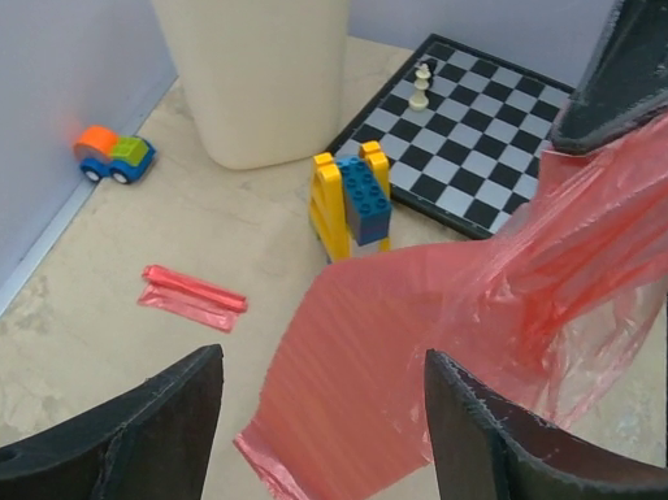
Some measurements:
Query: How wide is the small red scrap, so I know how far to open the claw? Give it in centimetres.
Result: 4.3 cm
Query: how long is the thing, the small red scrap
Give it in centimetres.
Result: 11.2 cm
Query: Estimate depth: the small red scrap. Give it in centimetres.
Result: 56.4 cm
